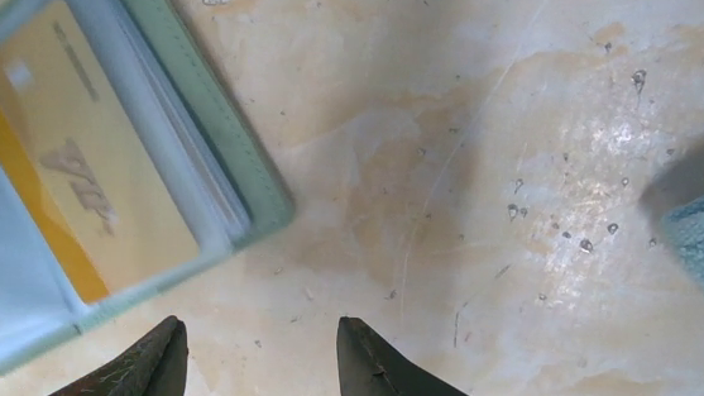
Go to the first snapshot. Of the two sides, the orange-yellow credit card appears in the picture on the left.
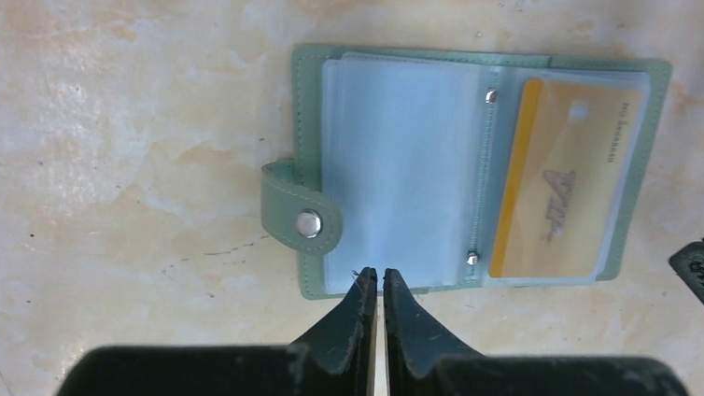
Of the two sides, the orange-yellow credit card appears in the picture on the right.
